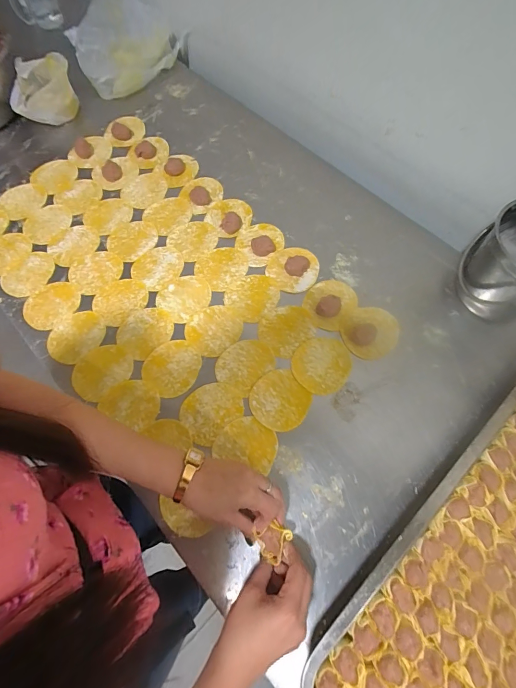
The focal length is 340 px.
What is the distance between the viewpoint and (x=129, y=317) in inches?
21.05

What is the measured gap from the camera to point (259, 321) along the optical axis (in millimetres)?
530

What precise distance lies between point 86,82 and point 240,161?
1.285 feet

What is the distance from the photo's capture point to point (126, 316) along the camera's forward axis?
1.760 ft

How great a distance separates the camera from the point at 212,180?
0.628 m

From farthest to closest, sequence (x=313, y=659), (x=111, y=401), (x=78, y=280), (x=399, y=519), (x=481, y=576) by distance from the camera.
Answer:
(x=78, y=280)
(x=111, y=401)
(x=399, y=519)
(x=481, y=576)
(x=313, y=659)

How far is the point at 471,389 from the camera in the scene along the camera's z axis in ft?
1.593

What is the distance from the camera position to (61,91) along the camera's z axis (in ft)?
2.139

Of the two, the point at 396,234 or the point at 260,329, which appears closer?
the point at 260,329

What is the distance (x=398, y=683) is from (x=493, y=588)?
0.450 ft

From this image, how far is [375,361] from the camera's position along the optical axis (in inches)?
19.76

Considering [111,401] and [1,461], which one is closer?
[1,461]

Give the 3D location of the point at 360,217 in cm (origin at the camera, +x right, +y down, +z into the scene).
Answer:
(17.6, -22.0, 58.3)

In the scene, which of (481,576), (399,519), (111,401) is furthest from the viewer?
(111,401)

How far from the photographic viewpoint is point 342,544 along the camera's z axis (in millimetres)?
432

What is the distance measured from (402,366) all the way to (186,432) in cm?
31.6

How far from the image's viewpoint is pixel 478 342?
51.2 cm

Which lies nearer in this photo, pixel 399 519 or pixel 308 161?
pixel 399 519

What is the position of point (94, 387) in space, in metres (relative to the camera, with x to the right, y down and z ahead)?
(-0.235, 0.061, 0.498)

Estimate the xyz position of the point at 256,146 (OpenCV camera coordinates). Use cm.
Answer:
(-0.3, -40.2, 67.3)

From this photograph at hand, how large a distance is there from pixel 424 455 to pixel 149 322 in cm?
43.2

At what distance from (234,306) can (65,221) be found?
0.355 metres

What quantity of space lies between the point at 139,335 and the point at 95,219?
249 millimetres
